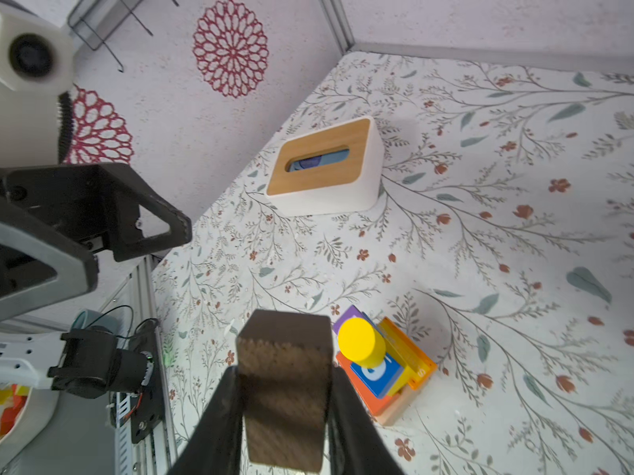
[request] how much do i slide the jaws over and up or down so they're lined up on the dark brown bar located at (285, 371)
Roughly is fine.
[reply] right: 1 mm, up: 17 mm
